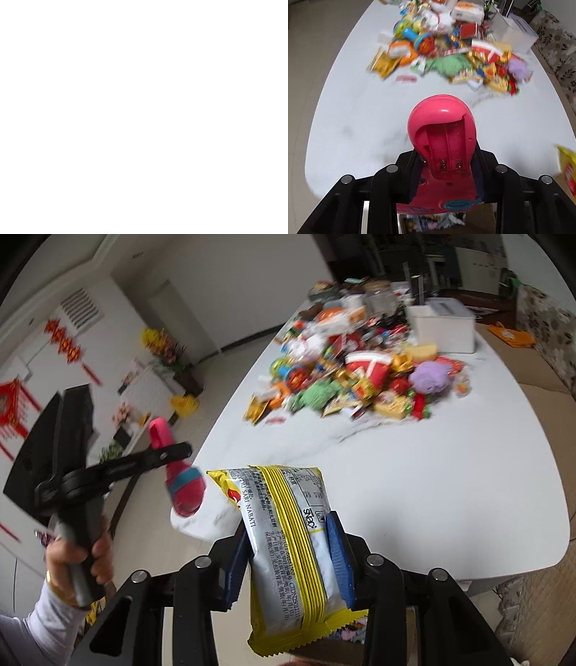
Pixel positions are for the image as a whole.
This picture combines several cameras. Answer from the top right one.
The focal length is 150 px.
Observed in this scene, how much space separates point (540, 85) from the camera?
46.2cm

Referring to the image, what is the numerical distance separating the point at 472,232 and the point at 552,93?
72.5 centimetres

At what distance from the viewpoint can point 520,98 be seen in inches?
15.91

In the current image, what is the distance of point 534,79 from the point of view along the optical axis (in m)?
0.467

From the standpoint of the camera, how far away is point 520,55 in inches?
20.99

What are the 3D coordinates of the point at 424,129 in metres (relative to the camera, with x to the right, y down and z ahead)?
(-0.004, 0.007, 0.087)

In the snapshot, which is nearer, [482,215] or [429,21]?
[429,21]

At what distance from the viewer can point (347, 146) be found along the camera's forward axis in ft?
0.860

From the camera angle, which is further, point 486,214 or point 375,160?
point 486,214

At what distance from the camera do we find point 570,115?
952 millimetres

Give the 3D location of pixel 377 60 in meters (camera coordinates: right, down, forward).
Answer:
(-0.134, -0.133, 0.341)

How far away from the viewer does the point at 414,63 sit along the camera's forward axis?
14.34 inches

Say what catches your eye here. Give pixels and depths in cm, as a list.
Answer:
- pink plastic toy [442, 138]: 9.1 cm
- white bench [351, 115]: 29.1 cm

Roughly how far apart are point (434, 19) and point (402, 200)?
0.421 metres

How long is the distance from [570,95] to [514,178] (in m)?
1.620

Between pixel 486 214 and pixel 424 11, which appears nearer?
pixel 424 11

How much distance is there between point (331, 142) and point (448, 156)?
0.874 feet

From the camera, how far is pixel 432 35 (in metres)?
0.366
